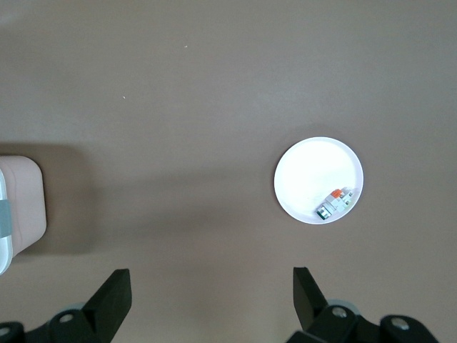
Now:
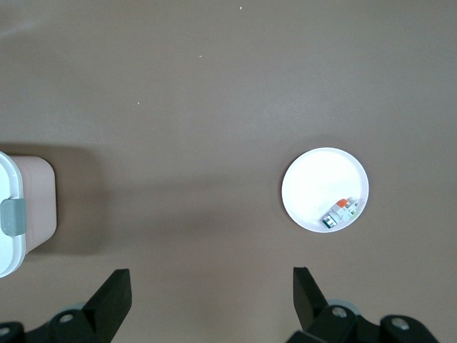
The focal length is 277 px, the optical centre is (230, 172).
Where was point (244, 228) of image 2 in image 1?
[237, 222]
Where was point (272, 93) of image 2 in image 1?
[261, 82]
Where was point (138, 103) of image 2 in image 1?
[124, 97]
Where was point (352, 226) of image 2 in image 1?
[347, 216]
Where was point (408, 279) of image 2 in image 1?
[406, 268]
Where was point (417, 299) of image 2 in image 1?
[415, 288]
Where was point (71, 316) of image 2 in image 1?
on the gripper
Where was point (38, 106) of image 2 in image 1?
[21, 104]
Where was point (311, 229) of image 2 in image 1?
[306, 220]
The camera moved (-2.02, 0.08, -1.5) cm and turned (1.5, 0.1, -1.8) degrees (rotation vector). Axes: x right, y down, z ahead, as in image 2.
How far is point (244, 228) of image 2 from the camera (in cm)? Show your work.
In image 1: (237, 222)
Lens distortion: small
Corrected for the turn = (237, 222) rotated by (-1.5, -0.1, 1.8) degrees = (235, 230)
Shift in x = 235 − 244 = -9 px, too small to triangulate
Depth ≈ 62.5 cm
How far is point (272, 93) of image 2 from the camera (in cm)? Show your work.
In image 1: (261, 82)
Lens distortion: small
Corrected for the turn = (261, 82) rotated by (-1.5, -0.1, 1.8) degrees = (263, 91)
Shift in x = 263 − 272 = -9 px, too small to triangulate
Depth ≈ 58.9 cm
